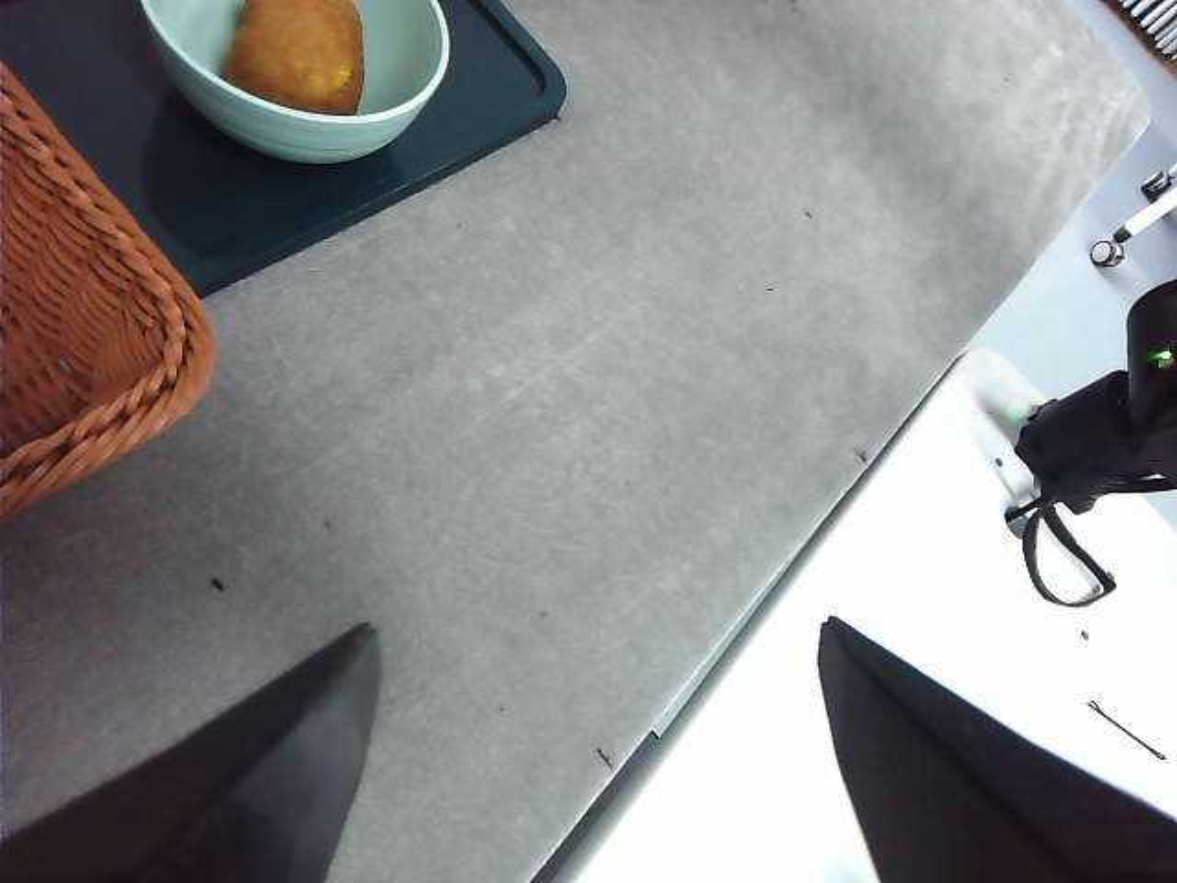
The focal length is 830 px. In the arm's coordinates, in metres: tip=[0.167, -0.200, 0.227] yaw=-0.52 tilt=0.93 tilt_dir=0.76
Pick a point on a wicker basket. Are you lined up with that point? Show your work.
Wicker basket: at (107, 344)
Spot straight below the gripper: (390, 802)
Gap right in the picture ~ -0.116 m
Gap up in the picture ~ 0.131 m
Picture right, in the arm's axes = (cos(yaw), sin(yaw)) = (cos(-0.52), sin(-0.52)) = (0.868, -0.497)
Picture up, in the arm's axes = (-sin(yaw), cos(yaw)) = (0.497, 0.868)
Move = gap right * picture right + gap up * picture up = -0.116 * (0.868, -0.497) + 0.131 * (0.497, 0.868) = (-0.036, 0.171) m
Target = tip + move = (0.167, -0.200) + (-0.036, 0.171) = (0.131, -0.029) m
Length of the move = sqrt((-0.036)**2 + 0.171**2) = 0.175 m
Lined up (within 0.02 m)? 0.175 >= 0.02, so no
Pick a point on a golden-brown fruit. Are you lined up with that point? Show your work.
Golden-brown fruit: at (297, 54)
Spot straight below the gripper: (390, 802)
Gap right in the picture ~ -0.081 m
Gap up in the picture ~ 0.273 m
Picture right, in the arm's axes = (cos(yaw), sin(yaw)) = (cos(-0.52), sin(-0.52)) = (0.868, -0.497)
Picture up, in the arm's axes = (-sin(yaw), cos(yaw)) = (0.497, 0.868)
Move = gap right * picture right + gap up * picture up = -0.081 * (0.868, -0.497) + 0.273 * (0.497, 0.868) = (0.065, 0.277) m
Target = tip + move = (0.167, -0.200) + (0.065, 0.277) = (0.232, 0.077) m
Length of the move = sqrt(0.065**2 + 0.277**2) = 0.285 m
Lined up (within 0.02 m)? 0.285 >= 0.02, so no
